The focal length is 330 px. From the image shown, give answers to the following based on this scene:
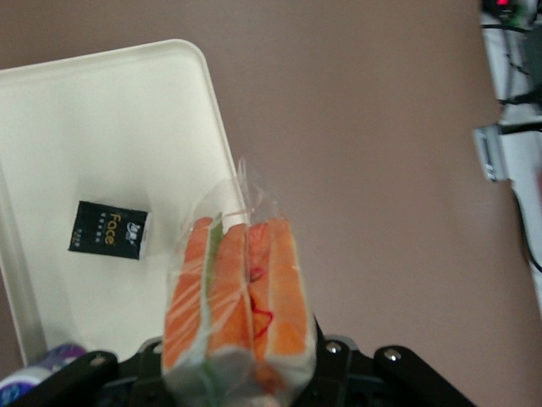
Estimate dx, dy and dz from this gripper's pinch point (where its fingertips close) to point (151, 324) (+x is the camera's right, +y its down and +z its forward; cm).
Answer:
(-13.0, 8.3, 21.2)

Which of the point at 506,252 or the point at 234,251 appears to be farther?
the point at 506,252

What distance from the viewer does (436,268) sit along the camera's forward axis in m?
0.43

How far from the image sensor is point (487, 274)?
436 millimetres

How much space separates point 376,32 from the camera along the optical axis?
44.0 cm

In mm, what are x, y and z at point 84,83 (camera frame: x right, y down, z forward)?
(-222, -140, 377)

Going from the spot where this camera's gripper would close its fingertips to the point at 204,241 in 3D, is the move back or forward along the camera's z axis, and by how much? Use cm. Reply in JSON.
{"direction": "back", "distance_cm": 3.4}

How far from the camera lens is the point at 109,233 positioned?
1.115ft

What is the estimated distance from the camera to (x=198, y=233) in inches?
4.92

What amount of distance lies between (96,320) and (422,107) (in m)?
0.48

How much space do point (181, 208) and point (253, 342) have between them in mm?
313

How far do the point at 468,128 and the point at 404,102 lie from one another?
0.10m

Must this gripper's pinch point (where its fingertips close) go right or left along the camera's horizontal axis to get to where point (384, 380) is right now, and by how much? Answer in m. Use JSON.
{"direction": "right", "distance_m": 0.042}

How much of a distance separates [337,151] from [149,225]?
246 mm

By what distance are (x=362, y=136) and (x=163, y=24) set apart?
0.939 ft

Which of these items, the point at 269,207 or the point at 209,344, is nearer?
the point at 209,344

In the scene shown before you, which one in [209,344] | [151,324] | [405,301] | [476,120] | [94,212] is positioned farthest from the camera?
[476,120]

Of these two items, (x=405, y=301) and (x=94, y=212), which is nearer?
(x=94, y=212)

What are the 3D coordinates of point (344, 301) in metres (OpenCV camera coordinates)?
(0.086, 0.121, 0.405)

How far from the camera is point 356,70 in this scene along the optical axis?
0.43 m

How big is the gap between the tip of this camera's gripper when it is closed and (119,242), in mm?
240

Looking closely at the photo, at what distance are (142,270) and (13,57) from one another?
11.22 inches

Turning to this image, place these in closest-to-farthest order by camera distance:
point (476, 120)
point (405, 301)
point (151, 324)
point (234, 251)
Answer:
point (234, 251)
point (151, 324)
point (405, 301)
point (476, 120)

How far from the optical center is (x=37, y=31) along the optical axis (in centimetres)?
37.6

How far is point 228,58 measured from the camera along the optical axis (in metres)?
0.41

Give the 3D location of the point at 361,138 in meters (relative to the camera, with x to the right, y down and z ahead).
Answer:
(0.113, -0.085, 0.425)

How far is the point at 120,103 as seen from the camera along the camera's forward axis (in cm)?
38.1
